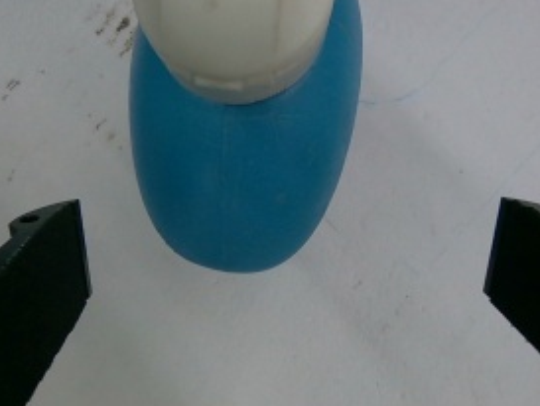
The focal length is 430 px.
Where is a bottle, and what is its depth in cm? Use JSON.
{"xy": [247, 66], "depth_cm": 6.5}
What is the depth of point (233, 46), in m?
0.063
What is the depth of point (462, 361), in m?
0.234
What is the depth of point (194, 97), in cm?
8.2
